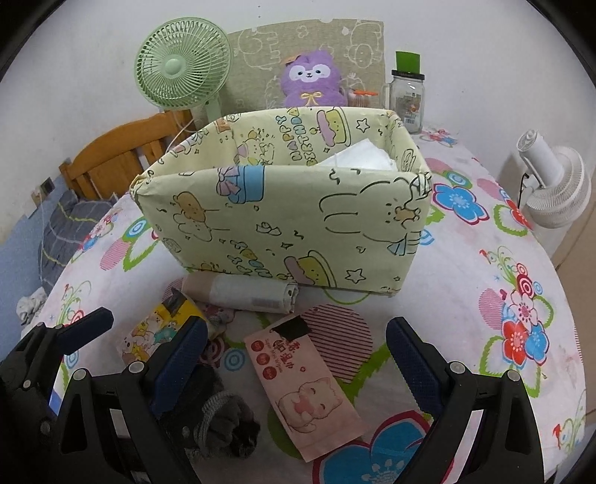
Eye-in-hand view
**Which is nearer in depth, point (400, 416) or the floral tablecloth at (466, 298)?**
Point (400, 416).

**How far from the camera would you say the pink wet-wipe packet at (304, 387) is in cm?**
Approx. 11.4 cm.

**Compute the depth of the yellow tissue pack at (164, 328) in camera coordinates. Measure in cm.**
Approx. 13.2 cm.

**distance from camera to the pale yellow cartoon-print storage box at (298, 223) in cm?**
Approx. 12.2 cm.

